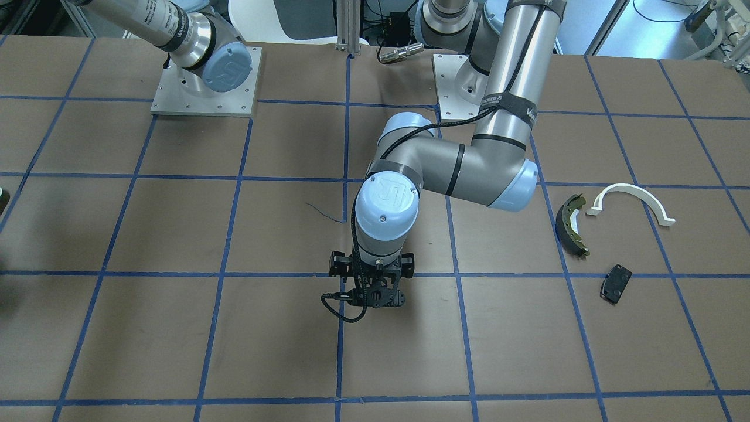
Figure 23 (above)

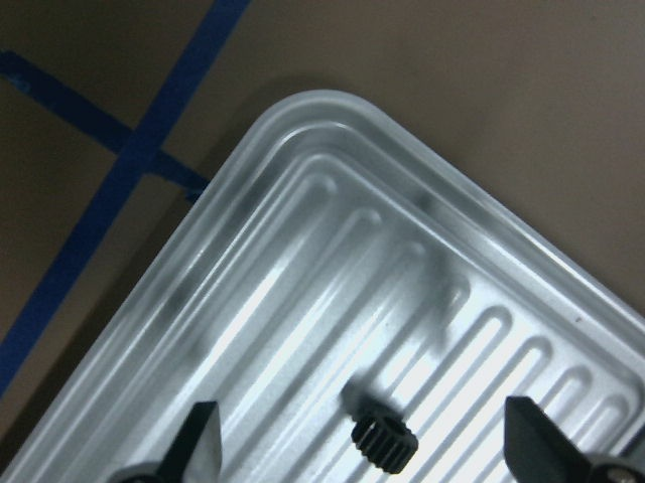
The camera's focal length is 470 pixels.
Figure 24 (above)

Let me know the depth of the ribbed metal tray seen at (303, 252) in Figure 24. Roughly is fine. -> 17 centimetres.
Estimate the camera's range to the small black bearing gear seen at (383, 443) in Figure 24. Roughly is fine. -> 16 centimetres.
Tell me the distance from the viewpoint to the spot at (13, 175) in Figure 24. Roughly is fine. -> 16 centimetres.
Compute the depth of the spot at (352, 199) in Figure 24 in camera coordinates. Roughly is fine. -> 16 centimetres.
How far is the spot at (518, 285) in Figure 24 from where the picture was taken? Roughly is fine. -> 17 centimetres.
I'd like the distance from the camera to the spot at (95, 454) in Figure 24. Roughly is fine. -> 17 centimetres.
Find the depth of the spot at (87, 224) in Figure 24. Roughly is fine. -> 16 centimetres.
